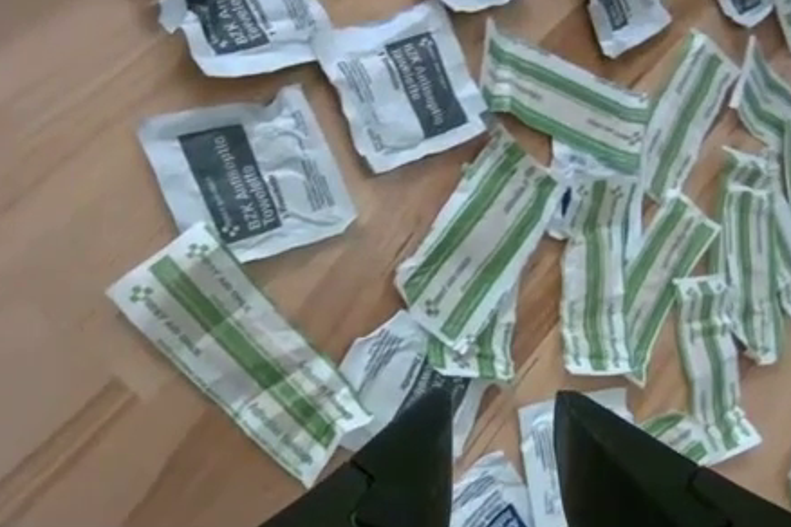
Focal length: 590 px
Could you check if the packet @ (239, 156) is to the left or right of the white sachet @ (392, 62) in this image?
left
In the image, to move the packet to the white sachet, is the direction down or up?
up
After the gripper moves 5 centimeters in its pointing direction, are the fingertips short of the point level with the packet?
yes
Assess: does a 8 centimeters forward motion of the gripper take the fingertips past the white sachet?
no
